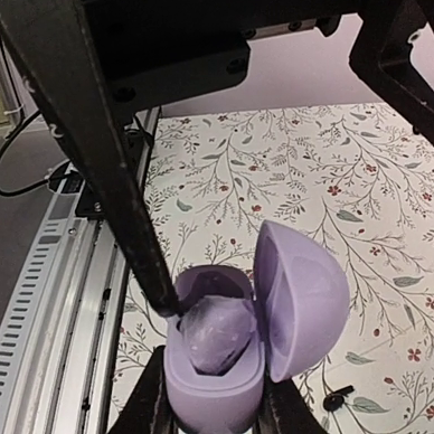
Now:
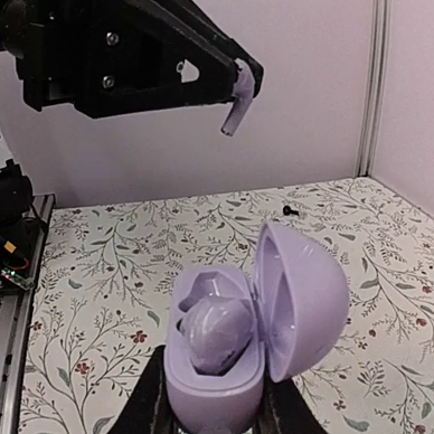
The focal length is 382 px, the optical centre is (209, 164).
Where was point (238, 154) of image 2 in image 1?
hidden
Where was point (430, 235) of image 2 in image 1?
out of view
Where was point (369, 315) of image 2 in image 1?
out of view
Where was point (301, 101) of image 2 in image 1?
hidden
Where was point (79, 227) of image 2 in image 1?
[189, 139]
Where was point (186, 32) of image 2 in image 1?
moved
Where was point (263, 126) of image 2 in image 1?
hidden
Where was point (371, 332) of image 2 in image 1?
out of view
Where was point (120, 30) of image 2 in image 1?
moved
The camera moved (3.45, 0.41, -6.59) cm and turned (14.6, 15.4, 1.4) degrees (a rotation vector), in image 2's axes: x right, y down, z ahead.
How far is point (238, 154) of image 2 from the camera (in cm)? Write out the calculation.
Same point in image 1: hidden, so can't triangulate
Estimated depth ≈ 81.9 cm
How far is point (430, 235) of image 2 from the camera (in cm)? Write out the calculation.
Same point in image 1: out of view, so can't triangulate
Estimated depth ≈ 60.3 cm
